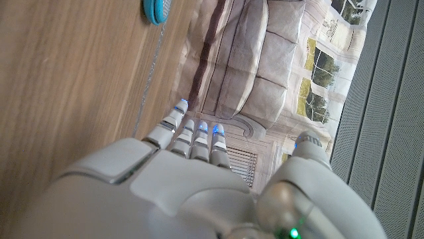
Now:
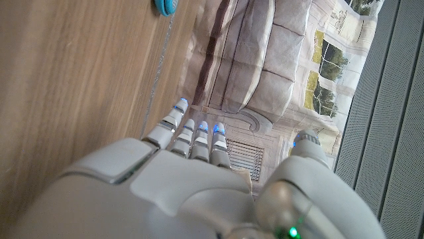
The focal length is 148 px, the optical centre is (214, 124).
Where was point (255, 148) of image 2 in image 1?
[249, 154]
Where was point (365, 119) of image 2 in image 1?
[356, 124]
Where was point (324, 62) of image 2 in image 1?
[316, 69]
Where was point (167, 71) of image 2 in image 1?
[160, 77]
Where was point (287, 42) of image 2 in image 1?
[280, 50]
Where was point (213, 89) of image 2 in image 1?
[207, 95]
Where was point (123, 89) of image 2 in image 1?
[110, 100]
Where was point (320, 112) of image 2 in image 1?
[313, 118]
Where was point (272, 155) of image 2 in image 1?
[266, 160]
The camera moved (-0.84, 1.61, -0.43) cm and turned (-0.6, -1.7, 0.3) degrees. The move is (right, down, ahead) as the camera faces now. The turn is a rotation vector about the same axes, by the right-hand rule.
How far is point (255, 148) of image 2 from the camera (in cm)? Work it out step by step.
In image 1: (249, 154)
Lens distortion: small
With the camera's turn undone = (249, 154) rotated by (0.6, 1.7, -0.3) degrees = (254, 152)
Disparity in y = 152 - 148 = 4 px, too small to triangulate
Estimated depth ≈ 66.4 cm
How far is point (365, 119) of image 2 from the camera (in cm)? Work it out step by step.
In image 1: (356, 124)
Lens distortion: small
With the camera's turn undone = (356, 124) rotated by (0.6, 1.7, -0.3) degrees = (365, 122)
Disparity in y = 122 - 119 = 3 px, too small to triangulate
Estimated depth ≈ 124.7 cm
